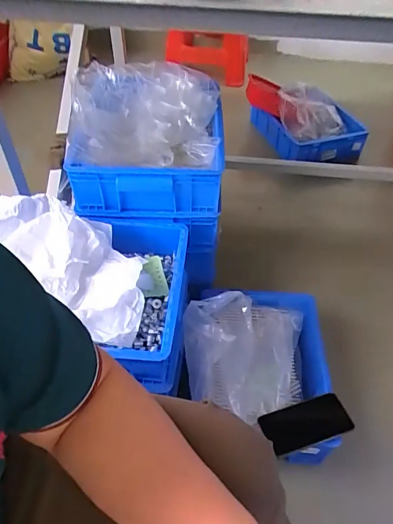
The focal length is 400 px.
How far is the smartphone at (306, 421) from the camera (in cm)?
73.0
